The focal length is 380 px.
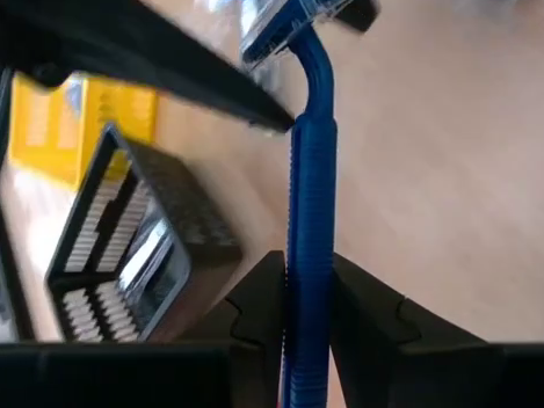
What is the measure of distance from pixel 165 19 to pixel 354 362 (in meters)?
0.09

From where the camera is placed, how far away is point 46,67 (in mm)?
111

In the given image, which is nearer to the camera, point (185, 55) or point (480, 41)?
point (185, 55)

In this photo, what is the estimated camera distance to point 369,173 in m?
0.17

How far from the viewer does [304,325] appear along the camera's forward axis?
8.8cm

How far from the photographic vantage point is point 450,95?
0.472 feet

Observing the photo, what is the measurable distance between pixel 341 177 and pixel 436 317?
0.365 ft

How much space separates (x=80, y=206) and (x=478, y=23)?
0.781 feet

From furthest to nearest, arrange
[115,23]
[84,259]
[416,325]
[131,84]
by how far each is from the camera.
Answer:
[84,259] → [131,84] → [115,23] → [416,325]

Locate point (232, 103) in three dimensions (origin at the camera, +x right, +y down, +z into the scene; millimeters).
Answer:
(-10, -25, 93)

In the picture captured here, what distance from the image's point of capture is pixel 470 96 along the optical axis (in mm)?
139

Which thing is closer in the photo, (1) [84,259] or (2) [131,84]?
(2) [131,84]

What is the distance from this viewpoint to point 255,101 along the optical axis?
94 mm

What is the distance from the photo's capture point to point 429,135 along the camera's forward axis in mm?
149

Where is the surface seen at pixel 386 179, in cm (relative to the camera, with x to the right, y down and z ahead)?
(4.9, -1.1, 16.0)

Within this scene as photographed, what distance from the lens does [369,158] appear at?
0.543 feet

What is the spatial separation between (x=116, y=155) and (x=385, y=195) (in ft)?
0.53

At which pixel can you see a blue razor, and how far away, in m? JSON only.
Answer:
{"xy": [310, 168], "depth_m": 0.091}
